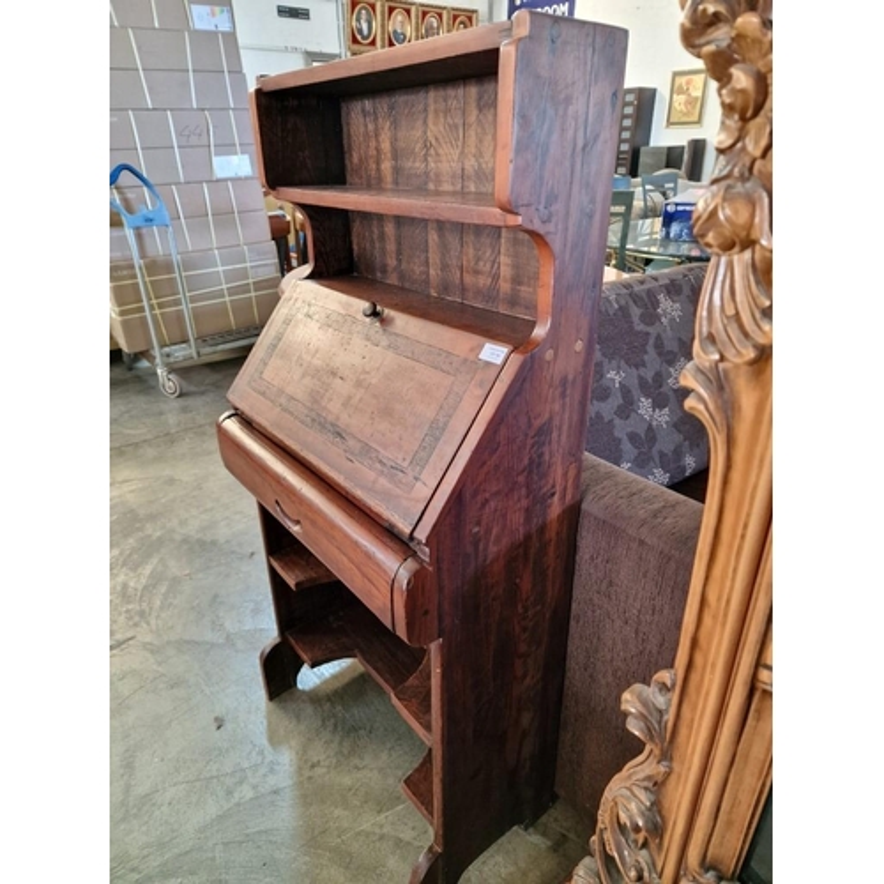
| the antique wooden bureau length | 1.38 m |
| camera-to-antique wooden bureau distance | 1.29 m |
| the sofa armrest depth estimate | 1.42 m |
